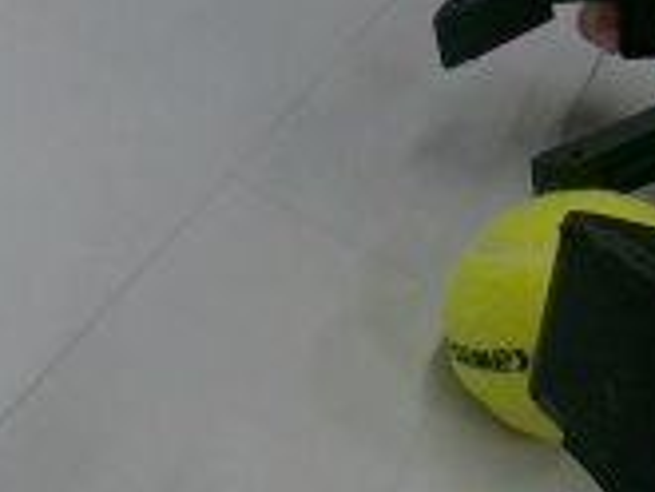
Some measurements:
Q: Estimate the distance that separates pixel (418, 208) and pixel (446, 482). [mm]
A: Estimated: 110mm.
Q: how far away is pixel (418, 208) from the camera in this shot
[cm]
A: Roughly 31.6cm.
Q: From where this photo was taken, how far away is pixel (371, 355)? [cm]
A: Depth: 25.9cm.
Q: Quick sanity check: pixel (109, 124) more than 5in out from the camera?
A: Yes.
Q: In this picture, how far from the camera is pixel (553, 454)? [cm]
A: Roughly 25.6cm.
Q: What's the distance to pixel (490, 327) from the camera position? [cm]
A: Looks like 22.7cm.
